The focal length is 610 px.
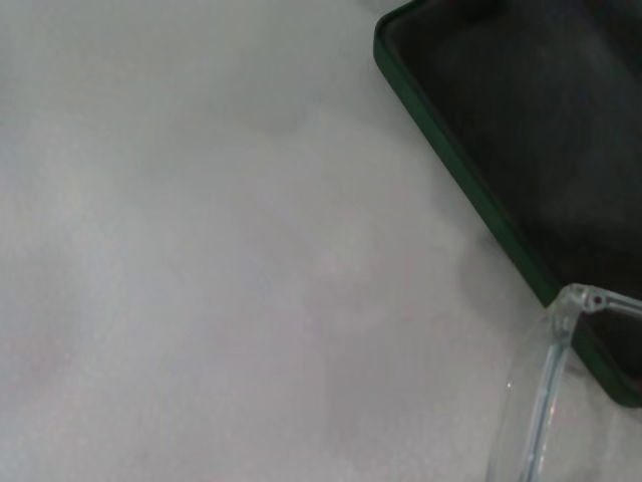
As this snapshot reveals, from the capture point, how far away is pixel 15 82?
248 mm

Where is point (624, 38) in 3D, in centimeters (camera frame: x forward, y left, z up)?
(23.0, -11.1, 7.7)

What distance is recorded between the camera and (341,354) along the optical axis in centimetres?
21.0

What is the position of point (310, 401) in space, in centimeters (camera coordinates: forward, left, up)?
(20.5, 0.6, -5.3)

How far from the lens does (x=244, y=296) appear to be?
21.8 cm

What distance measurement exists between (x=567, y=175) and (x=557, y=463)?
0.097m

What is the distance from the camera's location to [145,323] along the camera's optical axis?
21.5 cm

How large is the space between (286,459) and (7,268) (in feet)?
0.400

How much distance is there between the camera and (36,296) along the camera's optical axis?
219 mm

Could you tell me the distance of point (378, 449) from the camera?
0.656 ft

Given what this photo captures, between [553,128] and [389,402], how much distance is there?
0.375ft

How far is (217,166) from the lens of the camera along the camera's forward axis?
234 mm

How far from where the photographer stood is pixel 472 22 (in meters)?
0.237

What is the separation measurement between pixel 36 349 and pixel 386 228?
5.13 inches

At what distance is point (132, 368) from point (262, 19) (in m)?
0.148

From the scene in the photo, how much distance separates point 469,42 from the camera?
0.768 feet

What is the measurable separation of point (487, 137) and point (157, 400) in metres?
0.148

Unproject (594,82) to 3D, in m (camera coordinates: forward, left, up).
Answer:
(0.227, -0.099, 0.059)
